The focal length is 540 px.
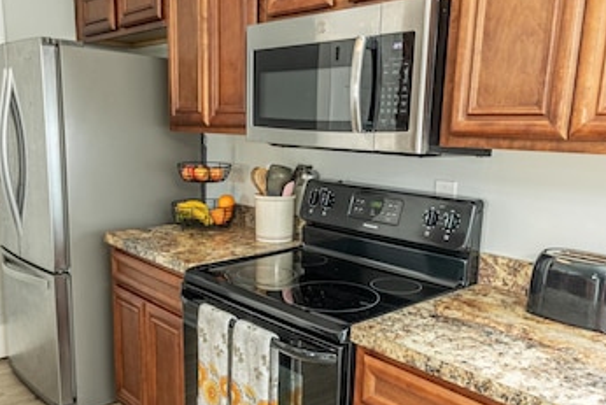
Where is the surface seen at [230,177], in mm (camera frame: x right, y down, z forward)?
(-376, -122, 2826)

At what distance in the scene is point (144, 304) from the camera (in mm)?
2280

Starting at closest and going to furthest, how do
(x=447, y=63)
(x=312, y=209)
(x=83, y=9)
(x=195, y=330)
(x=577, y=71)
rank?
(x=577, y=71) < (x=447, y=63) < (x=195, y=330) < (x=312, y=209) < (x=83, y=9)

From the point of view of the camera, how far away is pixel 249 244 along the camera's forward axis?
2.33 meters

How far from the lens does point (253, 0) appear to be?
2067mm

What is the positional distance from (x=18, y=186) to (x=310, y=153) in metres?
1.41

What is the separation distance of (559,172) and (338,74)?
72 centimetres

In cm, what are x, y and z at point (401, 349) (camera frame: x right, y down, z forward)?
(23, 35, 126)

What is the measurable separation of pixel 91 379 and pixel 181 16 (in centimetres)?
176

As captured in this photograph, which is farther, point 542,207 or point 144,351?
point 144,351

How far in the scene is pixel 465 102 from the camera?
1.49 meters

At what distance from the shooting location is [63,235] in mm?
2438

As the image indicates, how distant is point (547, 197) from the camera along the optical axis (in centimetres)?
166

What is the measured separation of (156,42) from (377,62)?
6.53 ft

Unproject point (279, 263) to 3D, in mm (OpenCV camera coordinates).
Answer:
(-90, 234, 2045)

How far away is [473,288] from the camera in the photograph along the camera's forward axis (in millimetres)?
1742

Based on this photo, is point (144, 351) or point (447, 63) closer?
point (447, 63)

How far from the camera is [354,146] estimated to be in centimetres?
166

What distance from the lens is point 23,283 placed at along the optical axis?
2.67m

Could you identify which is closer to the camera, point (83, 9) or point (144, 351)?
point (144, 351)

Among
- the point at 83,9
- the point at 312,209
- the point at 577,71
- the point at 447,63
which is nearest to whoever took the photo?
the point at 577,71

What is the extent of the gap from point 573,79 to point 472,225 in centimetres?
59

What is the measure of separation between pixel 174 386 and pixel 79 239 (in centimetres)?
83
